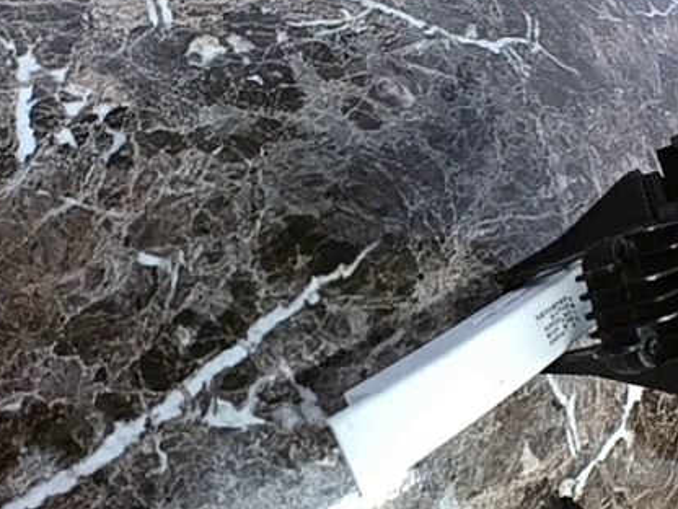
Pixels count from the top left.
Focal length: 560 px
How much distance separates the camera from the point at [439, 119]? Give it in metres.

Its depth is about 0.251 metres.

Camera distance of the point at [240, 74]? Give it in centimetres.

20.1 centimetres from the camera.

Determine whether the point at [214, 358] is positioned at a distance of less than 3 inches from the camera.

no

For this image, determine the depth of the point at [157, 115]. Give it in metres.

Depth: 0.181 metres.

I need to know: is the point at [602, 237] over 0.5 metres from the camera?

no

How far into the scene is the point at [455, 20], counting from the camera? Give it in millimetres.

About 277 millimetres from the camera.

